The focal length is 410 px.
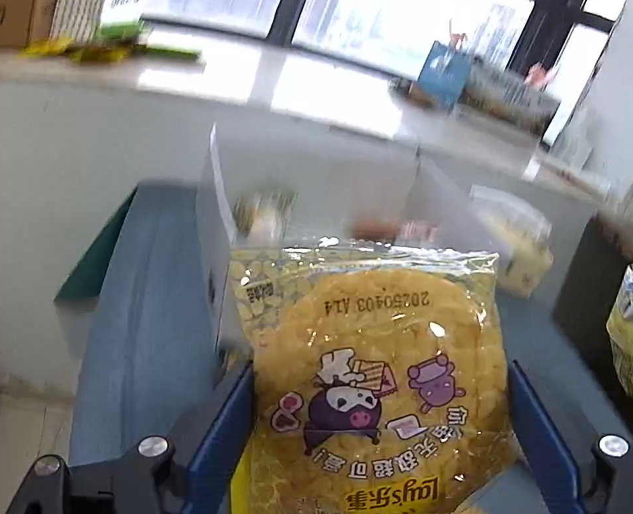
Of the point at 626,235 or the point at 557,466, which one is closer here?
the point at 557,466

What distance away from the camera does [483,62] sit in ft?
2.579

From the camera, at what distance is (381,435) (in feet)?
0.326

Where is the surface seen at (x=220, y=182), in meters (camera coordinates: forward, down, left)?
(0.335, -0.062, 0.083)

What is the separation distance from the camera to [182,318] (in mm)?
357

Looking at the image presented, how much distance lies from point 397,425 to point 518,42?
130.0 centimetres

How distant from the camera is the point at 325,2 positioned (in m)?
0.909

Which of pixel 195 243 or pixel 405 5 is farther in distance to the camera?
pixel 405 5

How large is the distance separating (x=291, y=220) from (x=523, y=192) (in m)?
0.429

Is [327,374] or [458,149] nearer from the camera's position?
[327,374]

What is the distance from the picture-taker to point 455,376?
0.336ft

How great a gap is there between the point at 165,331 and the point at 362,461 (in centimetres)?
28.4

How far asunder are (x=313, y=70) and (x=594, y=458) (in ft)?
2.829

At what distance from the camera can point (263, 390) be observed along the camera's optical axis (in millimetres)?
106

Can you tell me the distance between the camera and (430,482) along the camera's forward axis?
0.095m

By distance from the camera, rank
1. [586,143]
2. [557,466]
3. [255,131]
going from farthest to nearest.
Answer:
[586,143], [255,131], [557,466]

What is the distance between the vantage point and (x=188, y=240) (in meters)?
0.449

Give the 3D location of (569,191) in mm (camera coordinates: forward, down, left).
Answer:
(693, -134, -502)

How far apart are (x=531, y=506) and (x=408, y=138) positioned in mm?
502

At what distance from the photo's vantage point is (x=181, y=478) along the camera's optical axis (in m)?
0.068

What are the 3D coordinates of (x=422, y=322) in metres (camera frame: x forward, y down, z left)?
(0.107, 0.018, -0.029)

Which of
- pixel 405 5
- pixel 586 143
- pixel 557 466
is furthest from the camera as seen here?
pixel 405 5

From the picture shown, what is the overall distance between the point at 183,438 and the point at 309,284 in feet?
0.180
